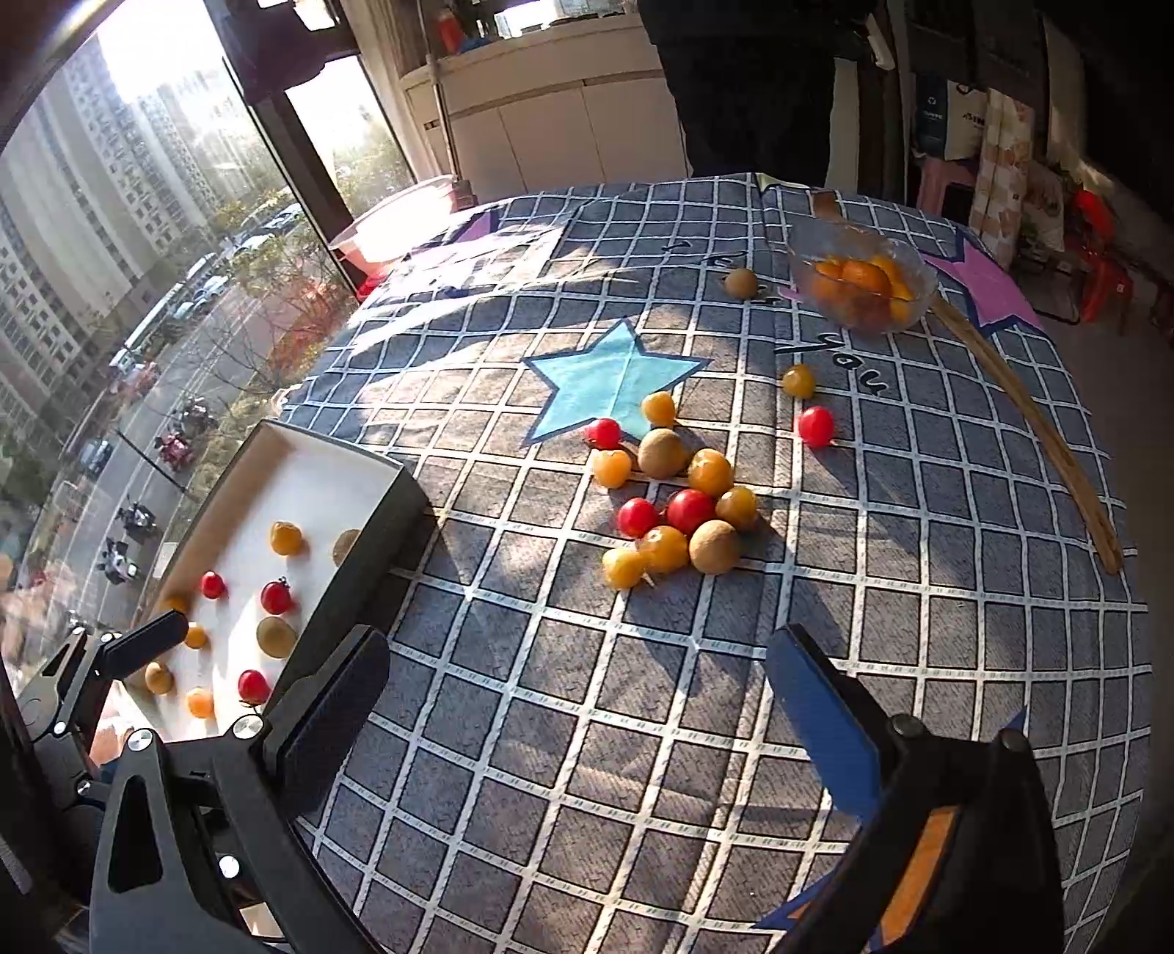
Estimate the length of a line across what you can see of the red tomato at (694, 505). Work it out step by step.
Real size ≈ 2.3 cm
Endpoints: (669, 523), (708, 496)
Size in the image = √((708 - 669)² + (523 - 496)²) = 47 px
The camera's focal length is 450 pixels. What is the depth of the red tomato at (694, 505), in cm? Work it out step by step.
Depth = focal length · real size / size in the image = 450 · 2.3 / 47 = 22.0 cm
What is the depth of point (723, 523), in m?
0.198
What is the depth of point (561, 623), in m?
0.215
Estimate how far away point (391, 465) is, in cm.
25.9
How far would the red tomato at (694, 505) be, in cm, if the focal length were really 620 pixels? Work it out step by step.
Depth = focal length · real size / size in the image = 620 · 2.3 / 47 = 30.3 cm
